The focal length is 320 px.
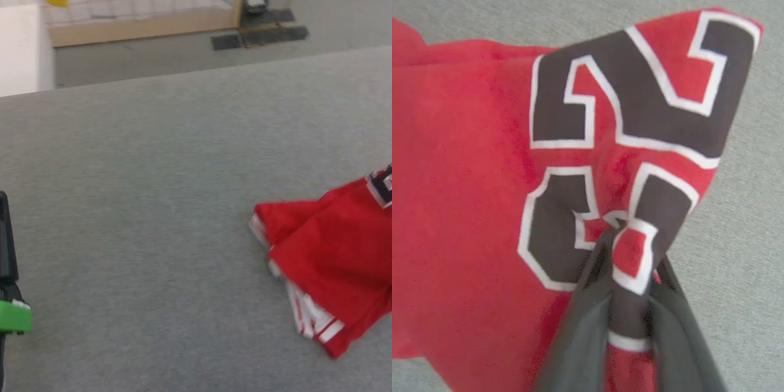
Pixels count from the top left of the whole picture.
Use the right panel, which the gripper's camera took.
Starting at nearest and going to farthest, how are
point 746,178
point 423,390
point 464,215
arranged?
point 464,215 < point 423,390 < point 746,178

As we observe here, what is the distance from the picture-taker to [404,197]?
0.409 ft

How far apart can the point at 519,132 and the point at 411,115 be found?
0.146 ft

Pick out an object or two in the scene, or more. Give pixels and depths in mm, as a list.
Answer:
- garment (412,171): 126 mm

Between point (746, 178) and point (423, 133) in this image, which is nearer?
point (423, 133)

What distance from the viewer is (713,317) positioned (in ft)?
0.701

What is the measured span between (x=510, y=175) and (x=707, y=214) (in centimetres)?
14.8

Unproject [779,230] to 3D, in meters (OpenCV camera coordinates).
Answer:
(0.144, 0.026, 0.230)

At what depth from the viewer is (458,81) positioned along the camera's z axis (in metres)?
0.131

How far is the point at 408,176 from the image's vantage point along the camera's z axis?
0.413ft

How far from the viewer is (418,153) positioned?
4.97 inches

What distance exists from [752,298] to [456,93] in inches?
8.83

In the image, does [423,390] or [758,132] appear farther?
[758,132]

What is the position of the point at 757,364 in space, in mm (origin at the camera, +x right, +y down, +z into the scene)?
(124, 124, 221)

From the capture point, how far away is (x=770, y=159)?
0.232 metres

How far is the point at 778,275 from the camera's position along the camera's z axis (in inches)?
9.03

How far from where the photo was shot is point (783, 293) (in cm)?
23.0
